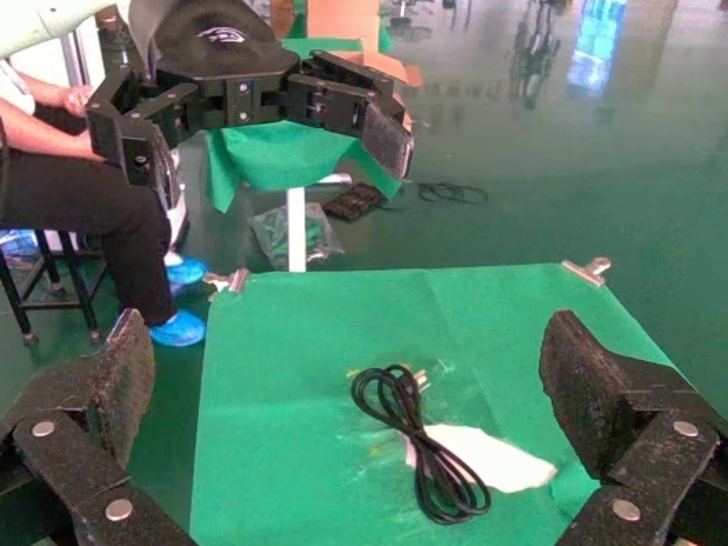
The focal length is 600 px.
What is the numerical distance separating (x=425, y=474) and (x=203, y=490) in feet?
0.732

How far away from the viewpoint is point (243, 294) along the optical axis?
0.877m

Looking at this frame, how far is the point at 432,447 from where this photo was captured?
627 millimetres

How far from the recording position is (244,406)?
0.683 meters

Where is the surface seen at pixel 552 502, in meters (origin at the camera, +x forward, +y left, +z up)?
(0.592, -0.179, -0.222)

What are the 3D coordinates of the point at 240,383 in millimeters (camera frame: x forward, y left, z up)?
(716, 151, -135)

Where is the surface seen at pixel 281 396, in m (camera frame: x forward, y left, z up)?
(0.700, 0.098, -0.146)

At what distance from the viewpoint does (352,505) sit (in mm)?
577

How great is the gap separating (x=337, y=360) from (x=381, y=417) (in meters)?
0.117

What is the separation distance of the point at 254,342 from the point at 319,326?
0.304 feet

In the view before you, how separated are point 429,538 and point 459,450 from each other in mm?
113

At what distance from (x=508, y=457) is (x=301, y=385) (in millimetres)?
245

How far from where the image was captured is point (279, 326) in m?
0.816

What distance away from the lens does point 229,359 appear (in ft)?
2.476

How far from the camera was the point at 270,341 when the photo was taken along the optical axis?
2.584 feet

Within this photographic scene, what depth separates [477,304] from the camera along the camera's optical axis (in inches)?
34.64

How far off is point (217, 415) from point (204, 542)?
0.533ft

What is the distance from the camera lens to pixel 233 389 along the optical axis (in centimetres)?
70.6
